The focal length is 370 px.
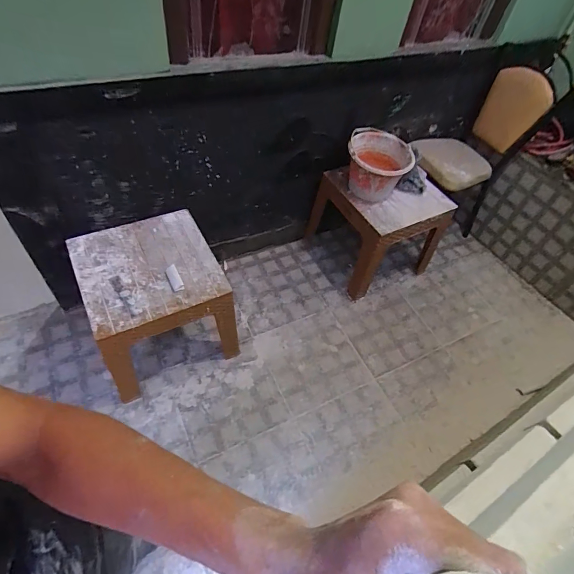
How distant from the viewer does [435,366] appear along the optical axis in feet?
5.417

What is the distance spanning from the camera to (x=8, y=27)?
78.3 centimetres

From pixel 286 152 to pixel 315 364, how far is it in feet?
2.956

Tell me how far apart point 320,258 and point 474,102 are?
39.98 inches

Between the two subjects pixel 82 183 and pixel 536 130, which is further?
pixel 536 130

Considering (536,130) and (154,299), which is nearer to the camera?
(154,299)

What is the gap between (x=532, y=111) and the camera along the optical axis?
156.5 centimetres

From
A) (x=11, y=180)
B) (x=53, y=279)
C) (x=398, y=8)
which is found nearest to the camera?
(x=11, y=180)

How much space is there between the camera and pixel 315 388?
1568mm

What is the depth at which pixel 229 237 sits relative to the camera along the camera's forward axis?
5.715ft

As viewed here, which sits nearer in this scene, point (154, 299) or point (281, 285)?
point (154, 299)

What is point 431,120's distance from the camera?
1739mm

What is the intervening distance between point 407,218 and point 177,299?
97.3cm

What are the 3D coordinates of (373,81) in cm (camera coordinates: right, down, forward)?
(32.2, -76.5, 139.1)

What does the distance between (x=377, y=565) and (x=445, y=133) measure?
2.021 m

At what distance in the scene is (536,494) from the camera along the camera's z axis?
0.361m

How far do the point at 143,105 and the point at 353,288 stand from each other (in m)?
1.139

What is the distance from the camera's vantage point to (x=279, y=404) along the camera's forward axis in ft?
4.874

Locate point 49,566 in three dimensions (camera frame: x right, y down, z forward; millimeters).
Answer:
(-244, 287, 384)

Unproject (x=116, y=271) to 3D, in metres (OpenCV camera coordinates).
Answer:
(-0.572, -0.053, 1.255)

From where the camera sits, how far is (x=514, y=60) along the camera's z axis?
1.595 m

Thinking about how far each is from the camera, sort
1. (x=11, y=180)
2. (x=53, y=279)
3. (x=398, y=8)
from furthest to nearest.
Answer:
(x=53, y=279), (x=398, y=8), (x=11, y=180)

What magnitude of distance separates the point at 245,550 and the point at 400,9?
1533mm
